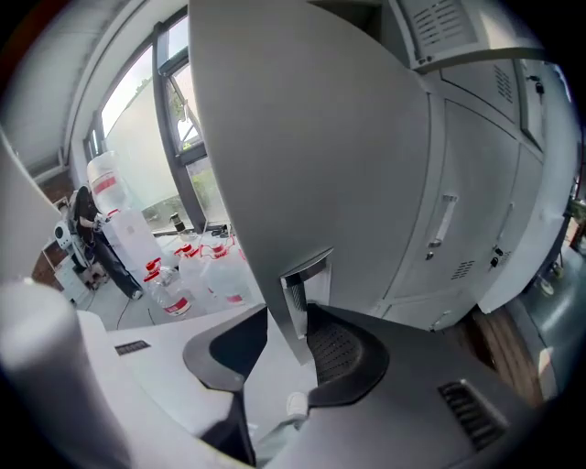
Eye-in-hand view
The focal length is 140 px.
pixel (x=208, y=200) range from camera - 112.9cm
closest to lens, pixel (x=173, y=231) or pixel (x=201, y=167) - Pixel (x=201, y=167)
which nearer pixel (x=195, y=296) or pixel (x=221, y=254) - Pixel (x=221, y=254)
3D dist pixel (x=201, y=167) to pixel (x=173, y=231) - 84.5cm
